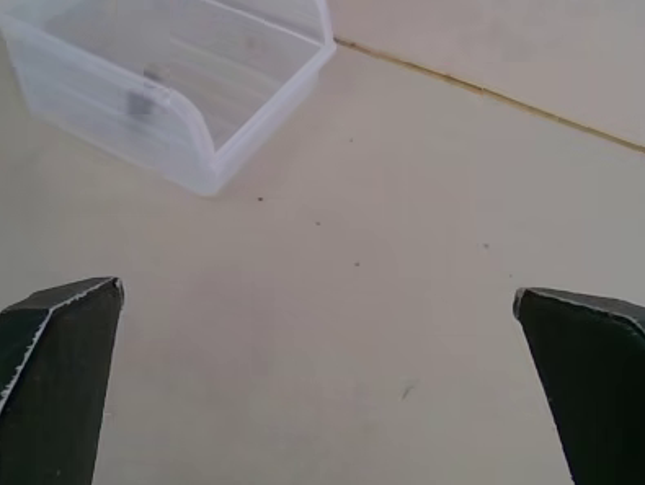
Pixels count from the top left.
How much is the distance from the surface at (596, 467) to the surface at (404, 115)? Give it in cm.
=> 23
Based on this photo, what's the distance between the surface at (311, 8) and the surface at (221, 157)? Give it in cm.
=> 9
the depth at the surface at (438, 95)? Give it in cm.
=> 31
